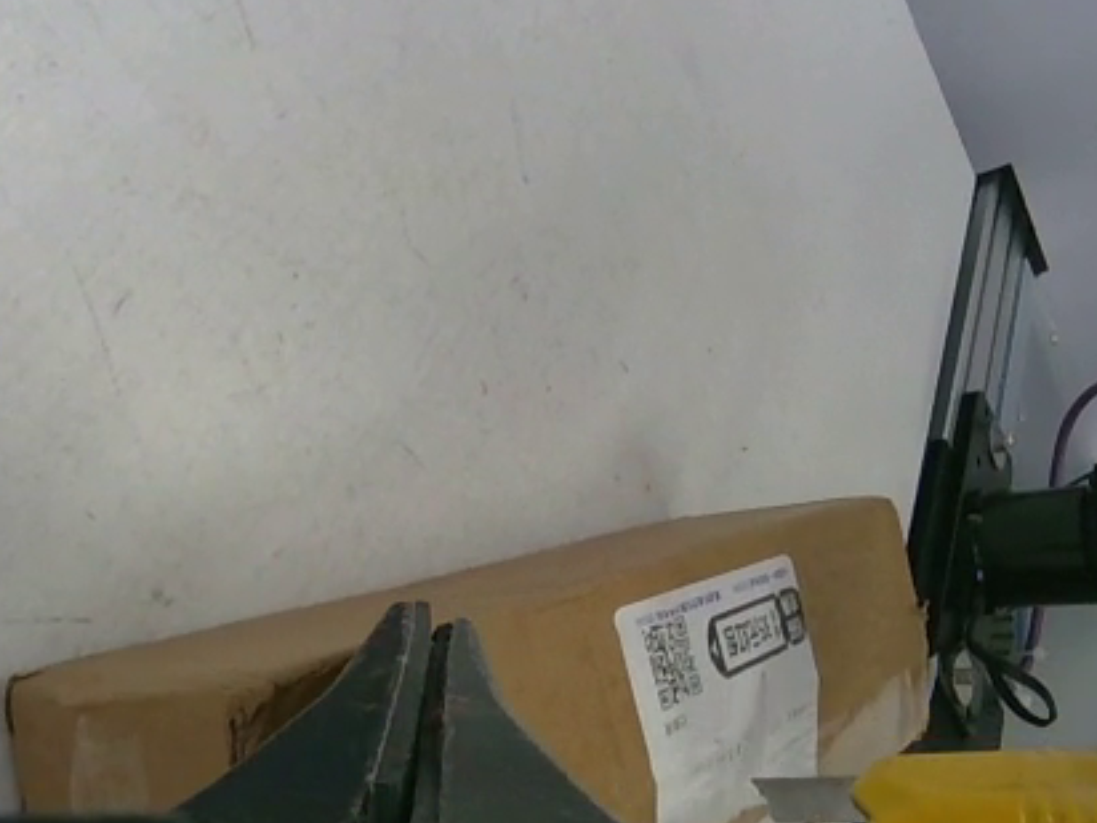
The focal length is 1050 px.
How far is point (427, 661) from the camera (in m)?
0.123
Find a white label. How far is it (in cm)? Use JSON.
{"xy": [717, 651], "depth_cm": 21.4}
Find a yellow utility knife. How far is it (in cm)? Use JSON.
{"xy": [999, 797], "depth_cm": 17.2}
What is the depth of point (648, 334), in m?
0.354
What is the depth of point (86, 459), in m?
0.201
